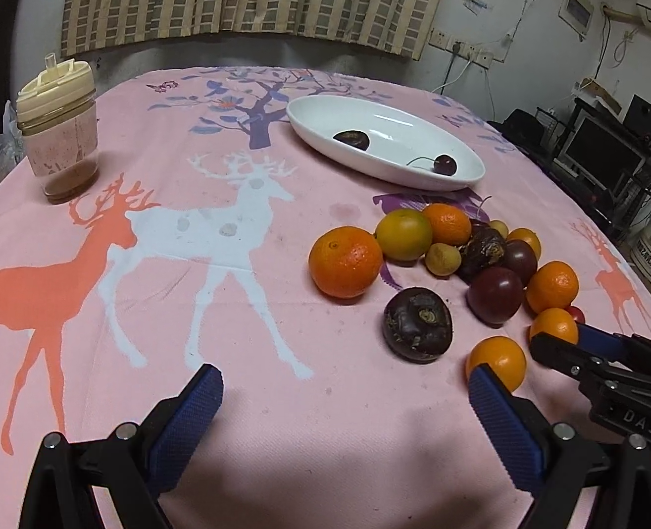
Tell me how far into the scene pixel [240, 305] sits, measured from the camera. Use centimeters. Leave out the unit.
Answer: 16.5
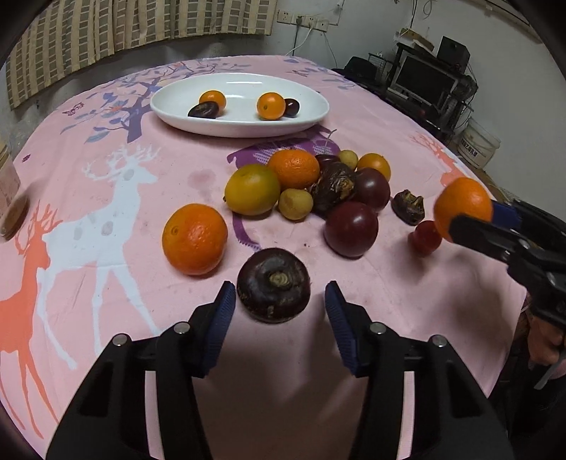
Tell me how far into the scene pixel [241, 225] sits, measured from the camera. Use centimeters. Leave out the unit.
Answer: 15.9
